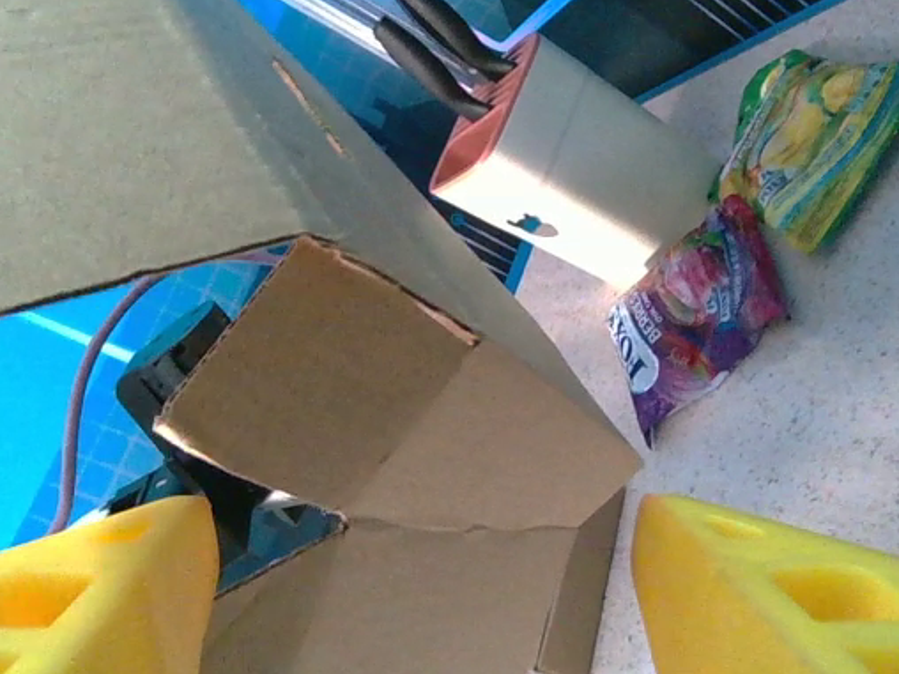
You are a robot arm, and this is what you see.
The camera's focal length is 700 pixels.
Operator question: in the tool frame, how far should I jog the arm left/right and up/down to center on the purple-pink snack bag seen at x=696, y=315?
right 19.9 centimeters, then down 17.3 centimeters

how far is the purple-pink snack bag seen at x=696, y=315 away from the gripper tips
44.9 centimeters

